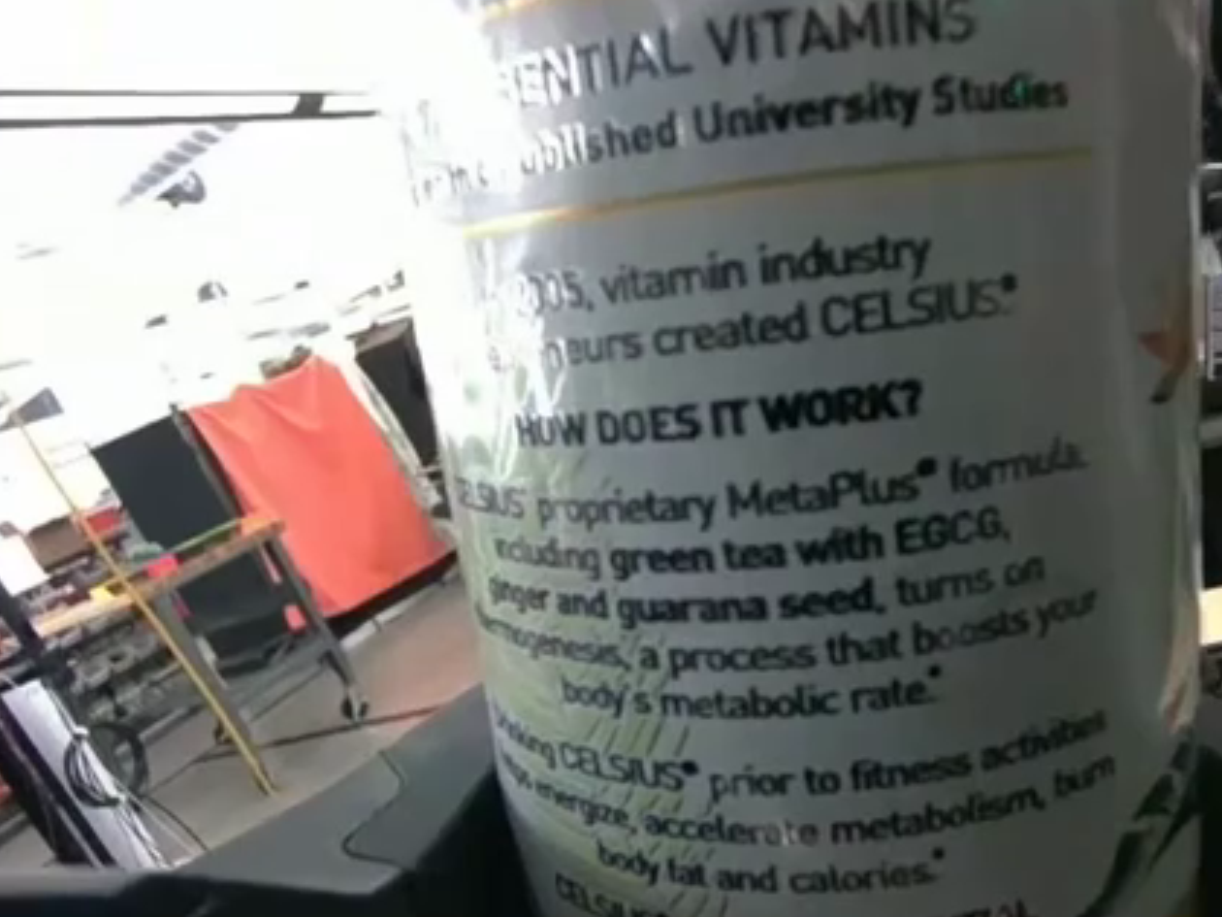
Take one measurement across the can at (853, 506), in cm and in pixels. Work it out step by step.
Physical span ≈ 5.2 cm
Opposite edges: (455, 506), (1197, 506)
Span in the image = 1197 − 455 = 742 px
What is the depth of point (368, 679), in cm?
480.8
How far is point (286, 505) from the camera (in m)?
4.996
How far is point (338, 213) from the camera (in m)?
5.061
